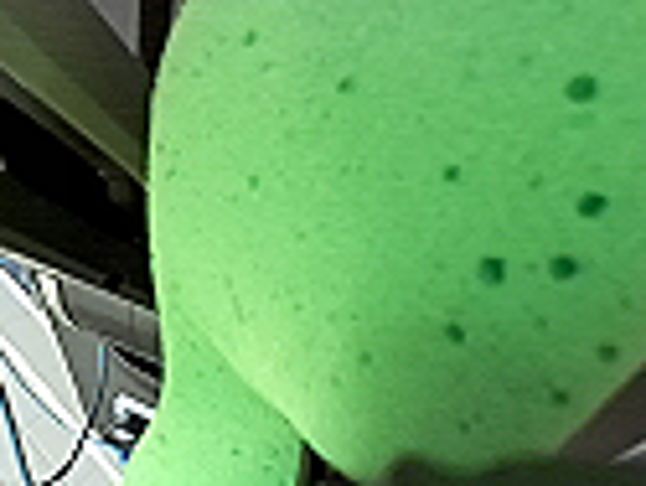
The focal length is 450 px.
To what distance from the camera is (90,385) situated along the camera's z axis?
0.437 meters

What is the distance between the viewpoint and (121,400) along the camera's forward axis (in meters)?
0.413

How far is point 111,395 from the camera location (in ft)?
1.388

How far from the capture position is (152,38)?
337 millimetres

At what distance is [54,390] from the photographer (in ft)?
3.239

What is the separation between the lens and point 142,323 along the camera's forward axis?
0.265 meters
